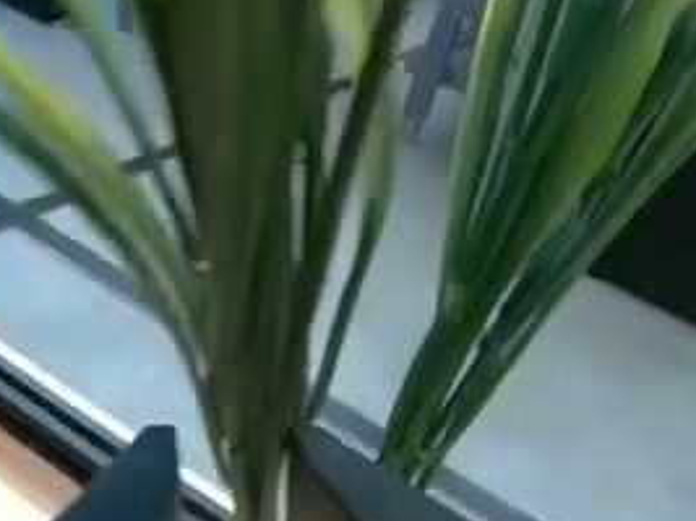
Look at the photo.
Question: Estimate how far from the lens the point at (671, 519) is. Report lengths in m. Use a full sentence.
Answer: The point at (671, 519) has a depth from the camera of 1.78 m.

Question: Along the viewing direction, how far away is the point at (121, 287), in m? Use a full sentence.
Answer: In this image, the depth of the point at (121, 287) is roughly 1.89 m.

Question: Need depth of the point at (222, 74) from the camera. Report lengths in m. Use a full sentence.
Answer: The estimated depth of the point at (222, 74) from the camera is 0.09 m.

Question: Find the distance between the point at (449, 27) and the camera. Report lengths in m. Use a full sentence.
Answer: The depth at the point at (449, 27) is 2.87 m.

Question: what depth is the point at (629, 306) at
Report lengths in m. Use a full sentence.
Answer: The point at (629, 306) is at a depth of 2.47 m.

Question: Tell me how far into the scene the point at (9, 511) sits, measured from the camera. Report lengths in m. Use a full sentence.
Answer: The estimated depth of the point at (9, 511) from the camera is 0.32 m.

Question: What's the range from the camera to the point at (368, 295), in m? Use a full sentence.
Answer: In this image, the depth of the point at (368, 295) is roughly 2.15 m.

